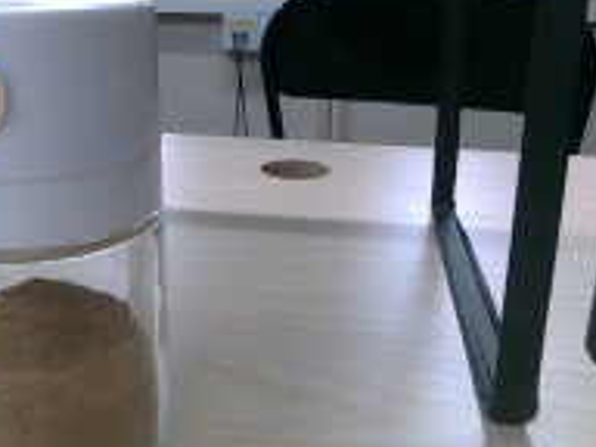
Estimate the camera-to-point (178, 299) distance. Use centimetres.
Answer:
Somewhere near 29.1 cm.
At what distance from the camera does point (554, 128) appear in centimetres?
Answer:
It's about 19.0 cm away.
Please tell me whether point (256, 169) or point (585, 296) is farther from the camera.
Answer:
Point (256, 169) is further away.
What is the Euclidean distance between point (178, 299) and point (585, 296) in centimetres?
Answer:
About 17.8 cm, straight-line.
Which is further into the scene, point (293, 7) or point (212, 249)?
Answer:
Point (293, 7), by depth.
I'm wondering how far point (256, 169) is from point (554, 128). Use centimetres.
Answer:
30.5 cm or so.
